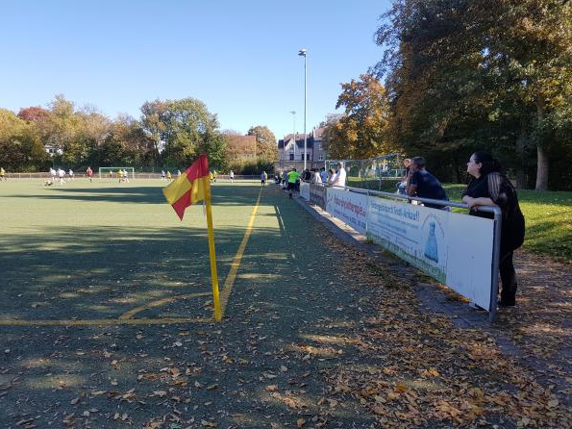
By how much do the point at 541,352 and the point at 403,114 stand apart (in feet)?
84.9

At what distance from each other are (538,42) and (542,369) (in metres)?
21.6

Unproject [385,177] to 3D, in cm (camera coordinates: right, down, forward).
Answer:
(407, -151, 1728)

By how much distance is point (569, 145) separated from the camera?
2460 cm

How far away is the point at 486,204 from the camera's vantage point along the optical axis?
4622mm

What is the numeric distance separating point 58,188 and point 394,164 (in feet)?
109

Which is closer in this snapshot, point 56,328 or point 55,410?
point 55,410

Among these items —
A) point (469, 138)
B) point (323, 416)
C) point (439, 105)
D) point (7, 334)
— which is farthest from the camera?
point (469, 138)

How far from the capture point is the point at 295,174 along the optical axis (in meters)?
27.4

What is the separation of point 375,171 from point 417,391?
49.3 feet

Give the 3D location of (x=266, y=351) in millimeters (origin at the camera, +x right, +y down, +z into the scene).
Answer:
(-179, 1281, 3973)

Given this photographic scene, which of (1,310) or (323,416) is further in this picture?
(1,310)

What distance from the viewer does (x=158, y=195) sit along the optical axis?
29.1 m

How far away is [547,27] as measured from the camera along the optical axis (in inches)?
730

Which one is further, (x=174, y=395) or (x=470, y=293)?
(x=470, y=293)

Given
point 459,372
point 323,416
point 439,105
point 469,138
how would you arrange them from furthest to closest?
point 469,138
point 439,105
point 459,372
point 323,416

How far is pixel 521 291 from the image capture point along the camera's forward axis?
19.4 ft

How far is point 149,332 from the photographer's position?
4424mm

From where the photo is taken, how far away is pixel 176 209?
443 centimetres

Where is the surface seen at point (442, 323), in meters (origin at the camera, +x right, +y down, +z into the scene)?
(1.75, 1.22, 4.73)

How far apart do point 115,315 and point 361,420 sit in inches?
128

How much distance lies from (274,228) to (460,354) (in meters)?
8.77

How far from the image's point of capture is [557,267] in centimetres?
729
